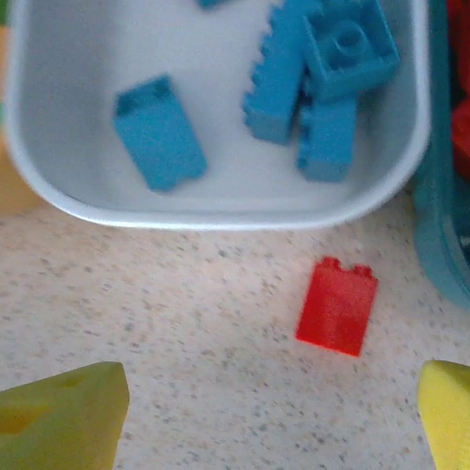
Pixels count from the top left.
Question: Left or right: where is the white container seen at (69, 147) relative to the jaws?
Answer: left

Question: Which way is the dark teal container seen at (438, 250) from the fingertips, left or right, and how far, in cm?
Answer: right 6 cm

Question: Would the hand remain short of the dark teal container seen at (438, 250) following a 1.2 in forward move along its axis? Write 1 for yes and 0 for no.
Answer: 1

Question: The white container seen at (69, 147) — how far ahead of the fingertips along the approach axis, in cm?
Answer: about 10 cm

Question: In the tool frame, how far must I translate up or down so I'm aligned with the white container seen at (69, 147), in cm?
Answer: up 3 cm

